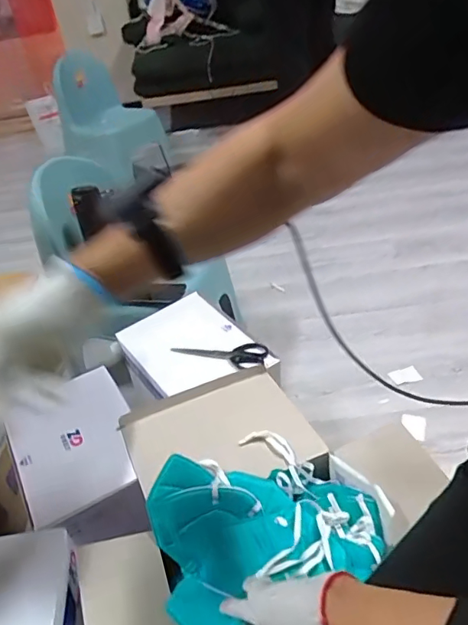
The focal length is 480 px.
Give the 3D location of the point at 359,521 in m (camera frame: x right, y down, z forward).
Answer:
(0.151, 0.251, 0.569)

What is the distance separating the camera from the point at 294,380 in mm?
1298

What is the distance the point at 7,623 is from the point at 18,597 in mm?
29

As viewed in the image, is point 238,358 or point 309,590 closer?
point 309,590

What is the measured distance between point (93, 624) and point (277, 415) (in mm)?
414

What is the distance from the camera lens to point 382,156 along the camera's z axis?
360 mm

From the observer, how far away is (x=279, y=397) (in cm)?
81.3

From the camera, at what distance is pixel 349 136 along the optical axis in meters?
0.351

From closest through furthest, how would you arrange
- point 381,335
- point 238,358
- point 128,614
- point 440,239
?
1. point 128,614
2. point 238,358
3. point 381,335
4. point 440,239

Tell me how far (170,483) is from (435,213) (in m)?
1.675

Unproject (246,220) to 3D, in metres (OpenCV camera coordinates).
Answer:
(0.010, -0.076, 0.420)

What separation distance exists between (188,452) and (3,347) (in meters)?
0.425

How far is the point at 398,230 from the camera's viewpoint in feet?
6.106

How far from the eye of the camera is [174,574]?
575mm

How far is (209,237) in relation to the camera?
0.424 meters

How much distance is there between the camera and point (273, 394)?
0.813 metres

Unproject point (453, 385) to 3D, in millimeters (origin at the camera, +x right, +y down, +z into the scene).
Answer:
(563, 191, 1263)

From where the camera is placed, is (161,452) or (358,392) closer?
(161,452)

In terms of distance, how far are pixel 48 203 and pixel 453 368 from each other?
3.623 feet

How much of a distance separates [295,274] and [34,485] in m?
1.187

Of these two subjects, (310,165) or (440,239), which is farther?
(440,239)

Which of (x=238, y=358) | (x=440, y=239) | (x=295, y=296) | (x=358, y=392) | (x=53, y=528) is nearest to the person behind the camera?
(x=53, y=528)

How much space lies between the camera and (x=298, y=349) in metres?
1.422
